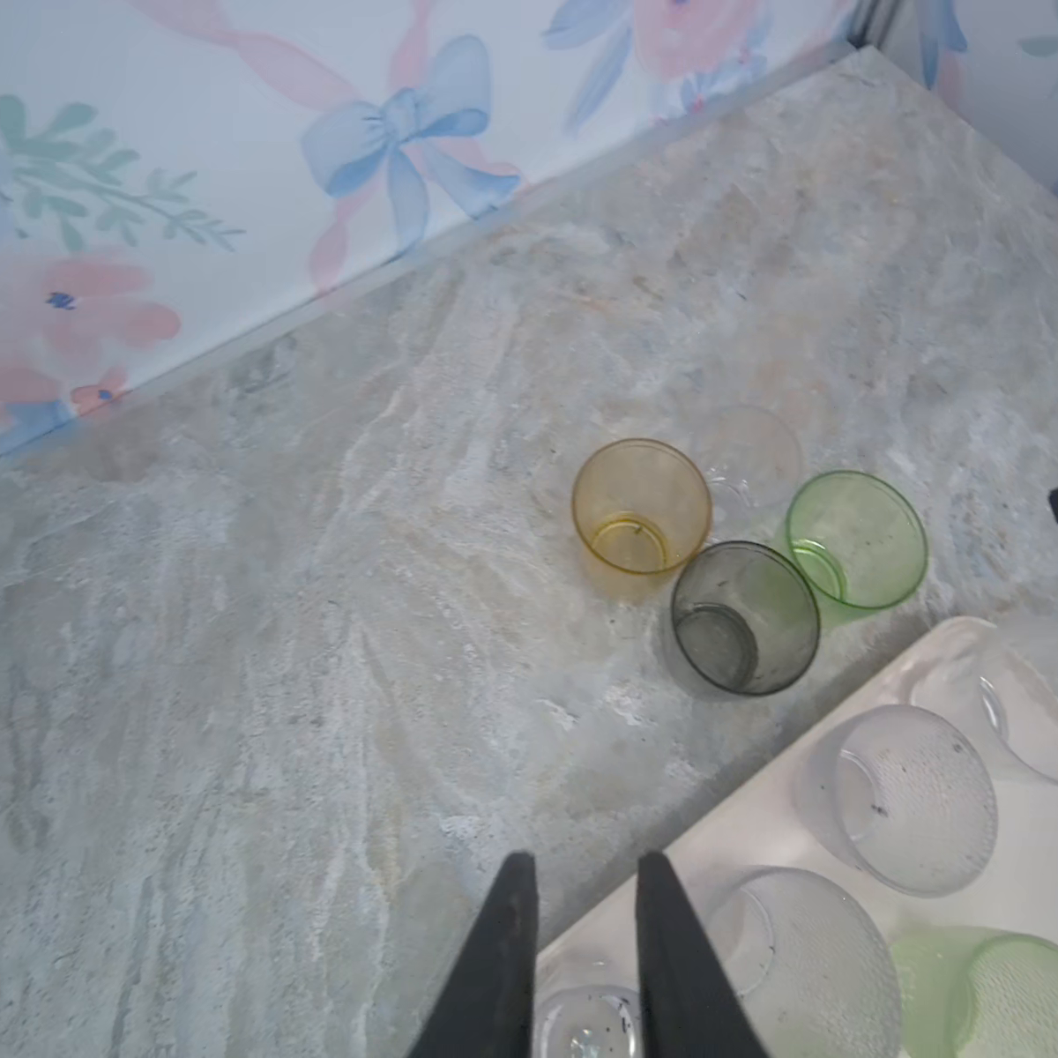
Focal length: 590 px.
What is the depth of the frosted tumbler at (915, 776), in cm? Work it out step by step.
Actual size ≈ 7.3 cm
Edges: (866, 870), (945, 719)
Apparent size = √((945 - 866)² + (870 - 719)²) = 170 px
Distance from the camera = focal length × actual size / apparent size = 590 × 7.3 / 170 = 25.3 cm
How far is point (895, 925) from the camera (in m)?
0.314
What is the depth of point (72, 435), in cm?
39.8
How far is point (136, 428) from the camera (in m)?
0.401
